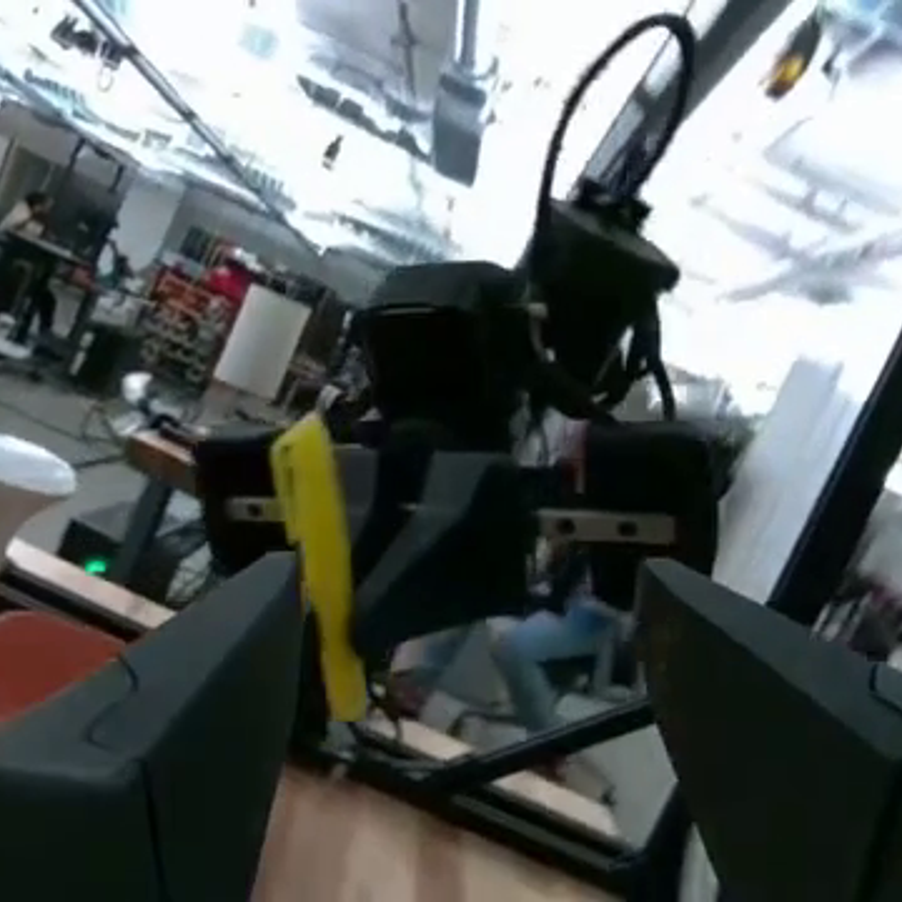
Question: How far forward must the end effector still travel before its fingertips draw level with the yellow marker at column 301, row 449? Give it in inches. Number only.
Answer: 4.0

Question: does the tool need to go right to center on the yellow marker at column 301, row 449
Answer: no

